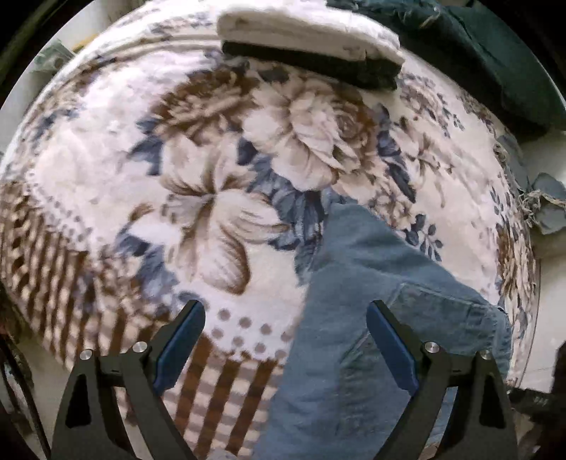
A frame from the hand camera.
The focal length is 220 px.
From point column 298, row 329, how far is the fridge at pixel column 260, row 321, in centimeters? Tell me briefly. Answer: The camera can't see the fridge from here.
Looking at this photo, what's the depth of point column 198, row 147, in centimeters? Tell me briefly. Answer: 20.6 cm, roughly.
What distance separates point column 129, row 375 from the camera, in centimeters? Tell me briefly. Answer: Maybe 4.9 cm.
At which pixel can you see the floral blanket, and how far away, in centimeters? Answer: column 177, row 159, 19.9 cm
Estimate the camera's range to the blue denim pants at pixel column 345, row 295. I need it in centimeters. Tell me briefly. Answer: About 19.3 cm.
